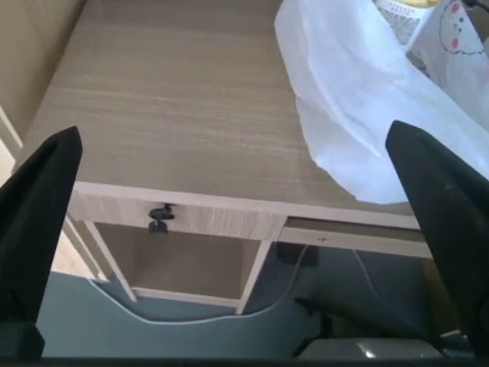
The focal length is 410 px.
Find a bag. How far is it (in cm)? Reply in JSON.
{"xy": [361, 88], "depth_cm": 40.1}
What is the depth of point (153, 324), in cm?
102.2
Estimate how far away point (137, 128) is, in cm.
48.1
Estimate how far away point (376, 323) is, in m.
1.028
